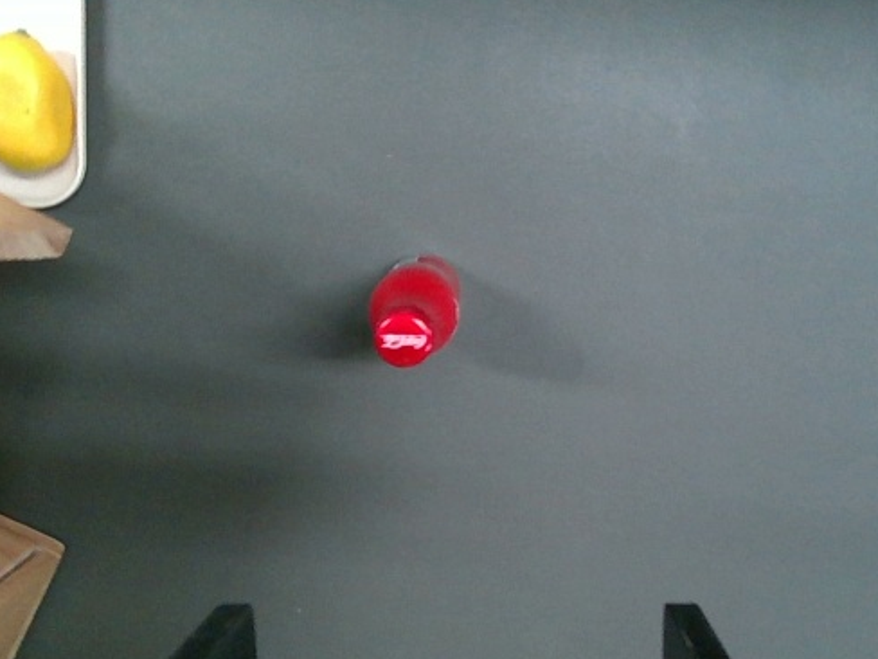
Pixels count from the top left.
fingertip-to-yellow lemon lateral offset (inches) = left by 11
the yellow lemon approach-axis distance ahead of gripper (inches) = 12
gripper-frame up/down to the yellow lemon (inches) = up by 7
